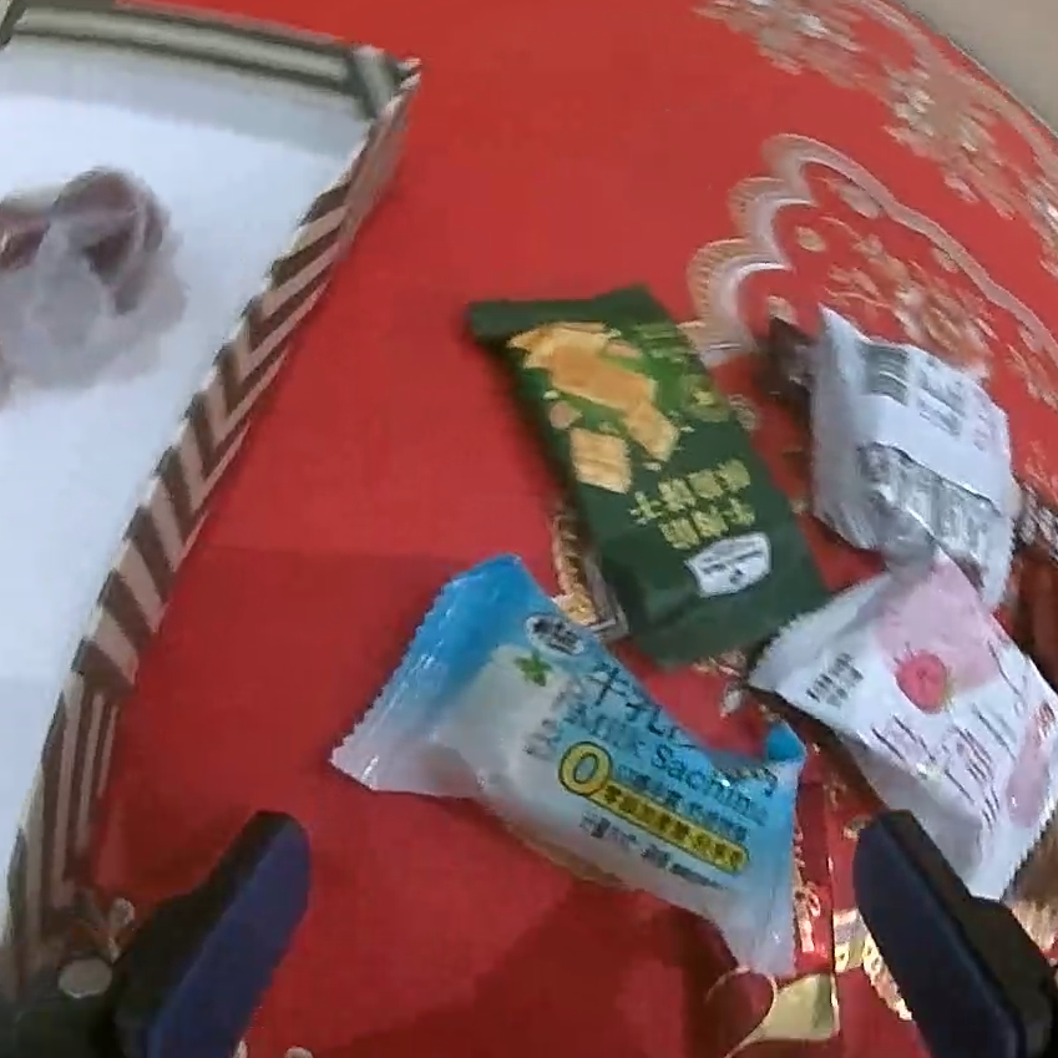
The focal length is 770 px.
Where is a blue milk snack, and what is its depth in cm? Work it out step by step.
Pixel: (504, 705)
Edge pixels: (405, 654), (792, 838)
Apparent size = √((792 − 405)² + (838 − 654)²) = 429 px
Physical size ≈ 7.6 cm
Distance from the camera = focal length × physical size ÷ apparent size = 770 × 7.6 ÷ 429 = 13.6 cm
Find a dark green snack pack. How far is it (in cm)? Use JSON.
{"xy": [704, 558], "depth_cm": 15.7}
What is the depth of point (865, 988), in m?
0.153
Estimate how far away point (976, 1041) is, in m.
0.069
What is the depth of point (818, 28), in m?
0.305
